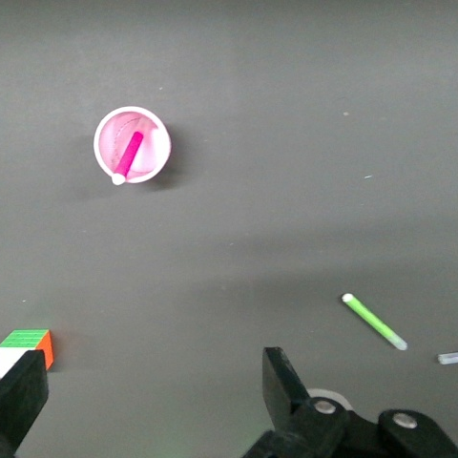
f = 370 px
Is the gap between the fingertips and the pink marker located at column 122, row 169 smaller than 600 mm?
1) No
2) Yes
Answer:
2
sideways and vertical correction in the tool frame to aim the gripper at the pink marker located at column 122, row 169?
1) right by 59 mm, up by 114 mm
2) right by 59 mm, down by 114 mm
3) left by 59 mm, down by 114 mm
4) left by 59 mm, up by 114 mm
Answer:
4
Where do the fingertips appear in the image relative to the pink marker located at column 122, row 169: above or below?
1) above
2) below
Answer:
2
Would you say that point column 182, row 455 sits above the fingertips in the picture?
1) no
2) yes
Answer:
1
